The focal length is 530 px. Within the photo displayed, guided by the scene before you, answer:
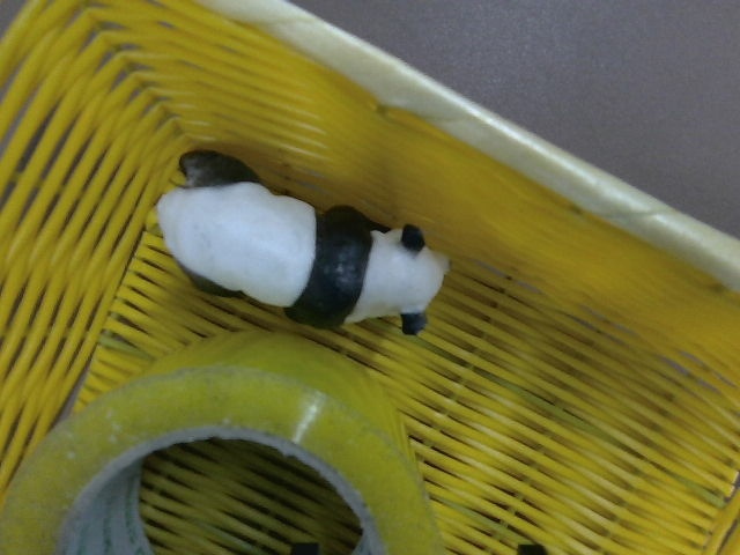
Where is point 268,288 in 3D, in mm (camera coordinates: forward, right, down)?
(132, -25, 3)

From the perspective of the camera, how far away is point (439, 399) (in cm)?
17.4

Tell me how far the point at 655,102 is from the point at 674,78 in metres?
0.011

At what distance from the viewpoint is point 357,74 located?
0.113 meters

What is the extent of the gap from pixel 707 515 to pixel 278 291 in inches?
6.46

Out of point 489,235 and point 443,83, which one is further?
point 443,83

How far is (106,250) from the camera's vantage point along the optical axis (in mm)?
160

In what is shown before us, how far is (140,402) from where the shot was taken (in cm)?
12.2

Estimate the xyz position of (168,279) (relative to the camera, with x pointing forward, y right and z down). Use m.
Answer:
(0.170, -0.064, 0.001)

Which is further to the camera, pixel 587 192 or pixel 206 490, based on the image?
pixel 206 490

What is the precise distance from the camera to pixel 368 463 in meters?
0.123

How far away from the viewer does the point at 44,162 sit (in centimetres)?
13.4

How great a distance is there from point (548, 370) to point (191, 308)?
0.386 ft

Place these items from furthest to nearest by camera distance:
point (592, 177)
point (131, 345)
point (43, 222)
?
1. point (131, 345)
2. point (43, 222)
3. point (592, 177)

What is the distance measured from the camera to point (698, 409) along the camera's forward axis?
17.8cm

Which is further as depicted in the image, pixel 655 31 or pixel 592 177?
pixel 655 31

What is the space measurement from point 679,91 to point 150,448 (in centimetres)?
19.9

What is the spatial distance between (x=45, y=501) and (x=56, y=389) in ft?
0.160

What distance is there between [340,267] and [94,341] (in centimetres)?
9.0

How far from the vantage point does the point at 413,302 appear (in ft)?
0.467

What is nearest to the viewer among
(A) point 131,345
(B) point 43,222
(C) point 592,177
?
(C) point 592,177

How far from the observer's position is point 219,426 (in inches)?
4.78

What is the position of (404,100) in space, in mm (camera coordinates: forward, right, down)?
(113, 7, -37)
